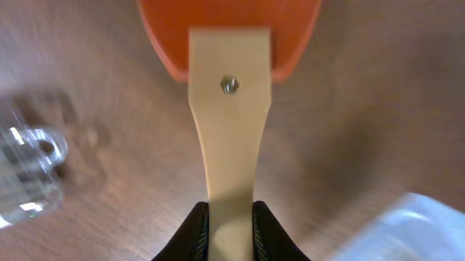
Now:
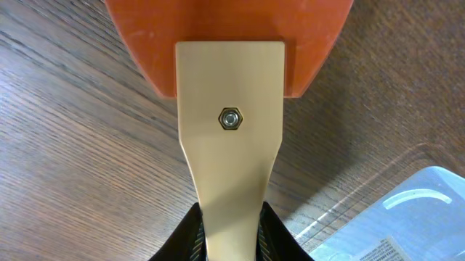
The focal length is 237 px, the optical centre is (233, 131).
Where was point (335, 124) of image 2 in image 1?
[365, 170]
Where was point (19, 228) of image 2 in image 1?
[136, 230]
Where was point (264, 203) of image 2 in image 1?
on the gripper
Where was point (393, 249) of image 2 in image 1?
out of view
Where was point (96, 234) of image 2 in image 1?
hidden
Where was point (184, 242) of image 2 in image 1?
on the gripper
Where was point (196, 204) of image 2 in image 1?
on the gripper
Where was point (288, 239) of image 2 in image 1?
on the gripper
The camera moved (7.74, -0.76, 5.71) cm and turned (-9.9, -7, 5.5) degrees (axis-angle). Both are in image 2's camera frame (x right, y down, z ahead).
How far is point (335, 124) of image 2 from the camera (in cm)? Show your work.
Same point in image 1: (365, 170)
Lens distortion: small
Corrected for the turn = (365, 170) rotated by (9.9, 7, -5.5) degrees = (406, 115)
Parallax in x = 406 - 335 = 71 px
Pixels from centre = 406 - 233 = 173 px
Depth = (focal length · move right - pixels from centre · move ahead) / parallax = (237 · 7.74 - 173 · 5.71) / 71 = (1834.38 - 987.83) / 71 = 846.55 / 71 = 11.9 cm
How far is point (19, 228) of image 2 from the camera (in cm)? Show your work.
Same point in image 1: (136, 230)
Lens distortion: small
Corrected for the turn = (136, 230) rotated by (9.9, 7, -5.5) degrees = (180, 189)
Parallax in x = 180 - 19 = 161 px
Pixels from centre = 180 - 233 = -53 px
Depth = (focal length · move right - pixels from centre · move ahead) / parallax = (237 · 7.74 - (-53) · 5.71) / 161 = (1834.38 - (-302.63)) / 161 = 2137.01 / 161 = 13.3 cm
